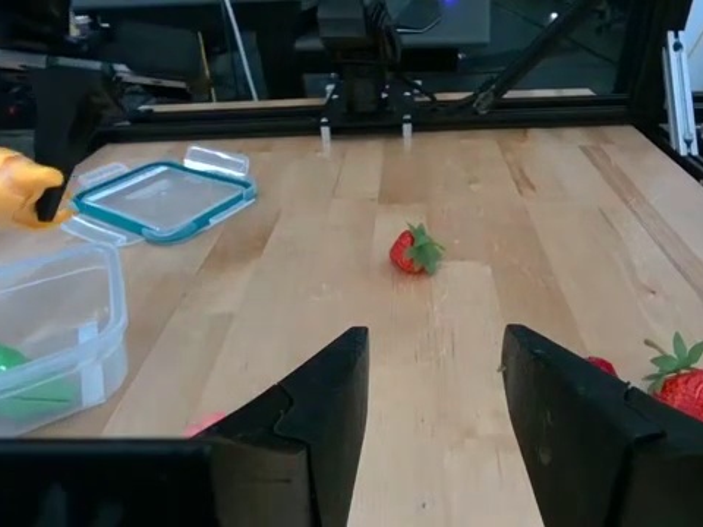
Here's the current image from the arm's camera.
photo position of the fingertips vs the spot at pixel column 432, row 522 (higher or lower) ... higher
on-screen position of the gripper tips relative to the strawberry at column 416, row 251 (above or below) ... below
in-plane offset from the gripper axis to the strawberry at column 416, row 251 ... 0.006 metres right, then 0.054 metres down
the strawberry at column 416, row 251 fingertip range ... 0.250 metres
